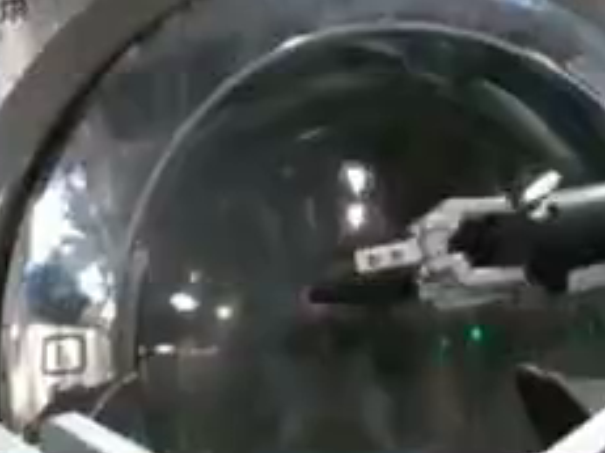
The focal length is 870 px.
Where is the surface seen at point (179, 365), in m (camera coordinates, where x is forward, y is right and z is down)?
(0.529, -0.075, 0.084)

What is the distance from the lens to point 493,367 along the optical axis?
56.1 centimetres

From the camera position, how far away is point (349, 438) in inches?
21.52

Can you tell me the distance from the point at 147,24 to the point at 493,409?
1.080ft

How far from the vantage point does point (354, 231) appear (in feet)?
1.835

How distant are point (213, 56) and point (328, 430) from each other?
0.798ft

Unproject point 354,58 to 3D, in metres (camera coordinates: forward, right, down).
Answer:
(0.552, 0.034, -0.108)

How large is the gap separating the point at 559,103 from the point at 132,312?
0.999 ft

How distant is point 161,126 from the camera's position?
1.727 ft

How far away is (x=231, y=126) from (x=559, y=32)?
0.225 metres

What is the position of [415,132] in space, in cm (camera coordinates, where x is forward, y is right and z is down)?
(57.4, 7.5, -6.3)

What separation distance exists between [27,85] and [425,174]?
0.853ft

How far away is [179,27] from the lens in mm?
530

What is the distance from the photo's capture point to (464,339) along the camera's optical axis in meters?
0.562

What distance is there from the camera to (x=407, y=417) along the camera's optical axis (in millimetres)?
554

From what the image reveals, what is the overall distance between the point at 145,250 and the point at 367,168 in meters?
0.154

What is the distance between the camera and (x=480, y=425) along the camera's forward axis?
557mm

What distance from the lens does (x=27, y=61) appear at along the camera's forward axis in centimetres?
53.0
